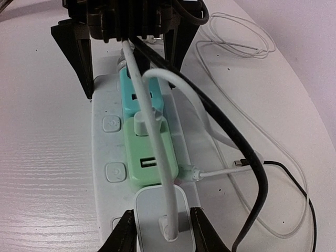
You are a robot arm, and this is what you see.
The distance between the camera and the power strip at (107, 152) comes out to 13.7 centimeters.
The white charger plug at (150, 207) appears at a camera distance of 8.5 centimeters.
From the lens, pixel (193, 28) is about 13.5 centimeters away.
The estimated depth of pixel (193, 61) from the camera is 25.0 centimeters.
